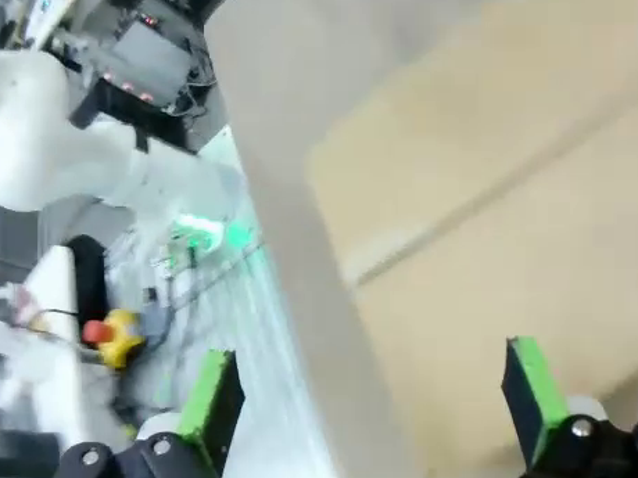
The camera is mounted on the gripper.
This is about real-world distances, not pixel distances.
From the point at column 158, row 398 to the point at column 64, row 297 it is 270 millimetres.
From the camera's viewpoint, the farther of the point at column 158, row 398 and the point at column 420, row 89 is the point at column 158, row 398.
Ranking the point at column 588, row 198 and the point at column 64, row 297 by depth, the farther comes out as the point at column 64, row 297.
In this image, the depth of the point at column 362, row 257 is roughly 315 millimetres.
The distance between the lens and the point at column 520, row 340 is 131 millimetres.
